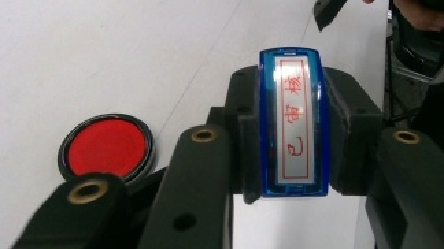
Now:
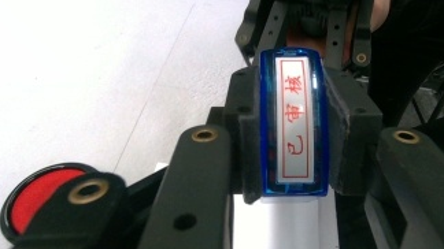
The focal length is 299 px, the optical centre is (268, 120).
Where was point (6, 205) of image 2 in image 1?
[64, 144]
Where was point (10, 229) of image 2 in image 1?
[66, 167]
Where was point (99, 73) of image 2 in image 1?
[159, 29]
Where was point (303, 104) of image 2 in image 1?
moved
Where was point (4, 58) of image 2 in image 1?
[76, 2]
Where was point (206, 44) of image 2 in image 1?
[267, 15]
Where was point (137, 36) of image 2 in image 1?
out of view
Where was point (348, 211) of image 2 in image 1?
hidden
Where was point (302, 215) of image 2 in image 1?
[341, 209]
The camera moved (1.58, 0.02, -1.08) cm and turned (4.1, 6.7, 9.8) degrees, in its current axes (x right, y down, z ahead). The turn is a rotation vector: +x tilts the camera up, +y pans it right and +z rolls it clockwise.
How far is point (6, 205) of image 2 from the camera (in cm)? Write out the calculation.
Same point in image 1: (64, 144)
Lens distortion: small
Corrected for the turn = (64, 144) rotated by (-4.1, -6.7, -9.8) degrees = (15, 210)
Parallax in x = 15 − 6 = 9 px, too small to triangulate
Depth ≈ 21.4 cm
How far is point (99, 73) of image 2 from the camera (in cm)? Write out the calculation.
Same point in image 1: (159, 29)
Lens distortion: small
Corrected for the turn = (159, 29) rotated by (-4.1, -6.7, -9.8) degrees = (107, 71)
Parallax in x = 107 − 99 = 8 px, too small to triangulate
Depth ≈ 33.0 cm
